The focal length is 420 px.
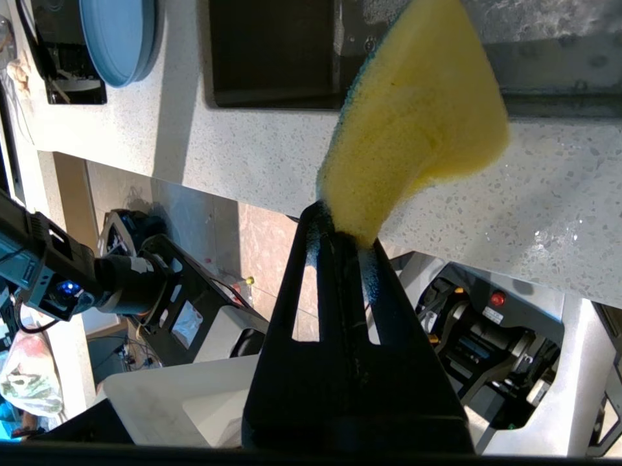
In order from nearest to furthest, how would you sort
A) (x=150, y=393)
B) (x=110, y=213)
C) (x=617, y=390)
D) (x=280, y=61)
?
(x=150, y=393) → (x=280, y=61) → (x=617, y=390) → (x=110, y=213)

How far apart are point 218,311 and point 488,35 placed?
459 mm

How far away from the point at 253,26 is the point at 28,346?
1.498 m

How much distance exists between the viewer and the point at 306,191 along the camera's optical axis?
1.283 feet

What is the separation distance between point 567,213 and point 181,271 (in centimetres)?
51.9

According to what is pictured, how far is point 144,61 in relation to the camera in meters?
0.523

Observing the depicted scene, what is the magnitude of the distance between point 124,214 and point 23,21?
1724 millimetres

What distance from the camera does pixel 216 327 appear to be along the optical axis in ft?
1.832

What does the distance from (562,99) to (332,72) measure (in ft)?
1.019

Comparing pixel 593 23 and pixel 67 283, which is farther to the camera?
pixel 67 283

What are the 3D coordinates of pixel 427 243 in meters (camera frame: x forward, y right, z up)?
(0.312, 0.086, -0.007)

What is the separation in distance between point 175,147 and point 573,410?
891 millimetres

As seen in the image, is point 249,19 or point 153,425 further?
point 249,19

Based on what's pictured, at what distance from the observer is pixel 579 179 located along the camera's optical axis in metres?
0.237

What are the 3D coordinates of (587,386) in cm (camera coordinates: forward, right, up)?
(82.8, 53.9, -29.9)

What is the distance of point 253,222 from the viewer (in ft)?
6.228

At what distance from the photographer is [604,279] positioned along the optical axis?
9.41 inches

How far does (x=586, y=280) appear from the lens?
24.6 cm

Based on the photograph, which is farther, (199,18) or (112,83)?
(112,83)

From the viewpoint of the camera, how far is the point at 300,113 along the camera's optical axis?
374mm

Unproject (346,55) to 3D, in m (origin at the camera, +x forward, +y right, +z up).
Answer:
(0.569, 0.047, 0.241)

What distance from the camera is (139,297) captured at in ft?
1.957

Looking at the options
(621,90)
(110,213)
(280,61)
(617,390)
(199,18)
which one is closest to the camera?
(621,90)
